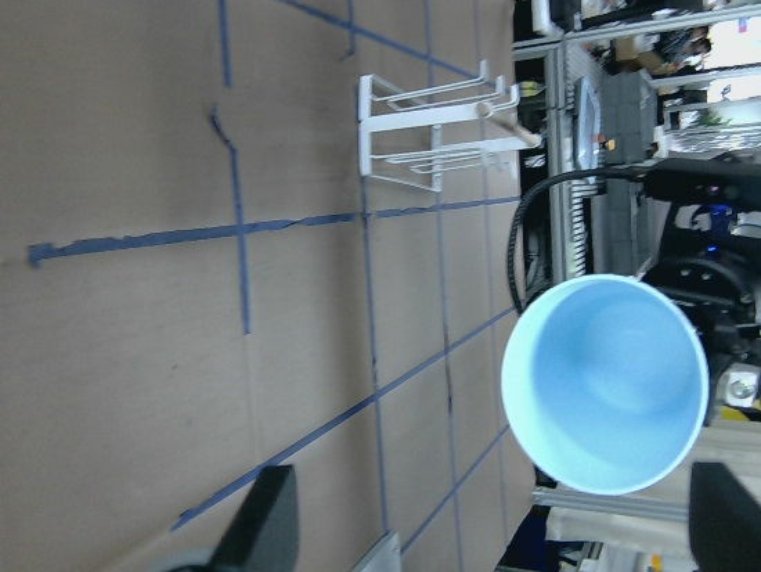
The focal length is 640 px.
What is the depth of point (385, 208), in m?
0.89
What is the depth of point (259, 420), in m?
0.64
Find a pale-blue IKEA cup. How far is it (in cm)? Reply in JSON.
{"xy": [603, 370], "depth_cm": 30.6}
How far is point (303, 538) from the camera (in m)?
0.70
